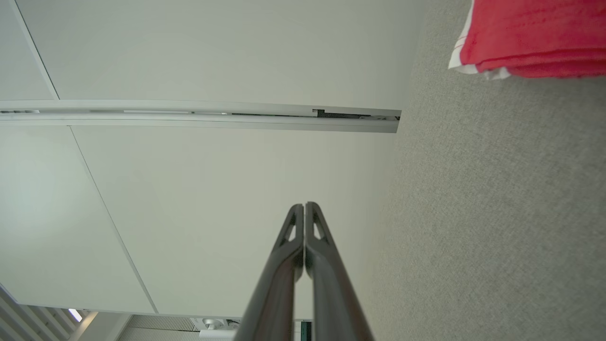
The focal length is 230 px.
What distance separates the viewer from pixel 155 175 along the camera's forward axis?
766 mm

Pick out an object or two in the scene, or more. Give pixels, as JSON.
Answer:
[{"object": "garment", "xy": [535, 38]}]

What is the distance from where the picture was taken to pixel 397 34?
1.859 feet

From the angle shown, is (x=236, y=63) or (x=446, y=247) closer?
(x=446, y=247)

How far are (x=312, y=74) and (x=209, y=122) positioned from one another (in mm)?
325

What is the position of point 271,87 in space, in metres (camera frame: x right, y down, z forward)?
(-0.084, -0.273, 0.639)

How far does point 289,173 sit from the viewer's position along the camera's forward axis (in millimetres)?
751

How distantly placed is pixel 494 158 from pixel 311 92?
0.543 metres

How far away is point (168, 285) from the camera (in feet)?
3.198

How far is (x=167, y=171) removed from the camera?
0.757 m

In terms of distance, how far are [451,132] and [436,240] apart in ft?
0.349

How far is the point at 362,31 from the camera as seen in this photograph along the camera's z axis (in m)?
0.568

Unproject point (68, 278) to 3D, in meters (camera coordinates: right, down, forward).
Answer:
(-1.016, 0.396, 0.974)

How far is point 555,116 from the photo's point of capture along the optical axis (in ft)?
0.417

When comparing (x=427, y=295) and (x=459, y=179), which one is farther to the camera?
(x=427, y=295)

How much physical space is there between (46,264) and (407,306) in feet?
4.530

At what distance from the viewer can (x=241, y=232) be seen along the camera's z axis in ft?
2.824

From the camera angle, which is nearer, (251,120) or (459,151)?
(459,151)
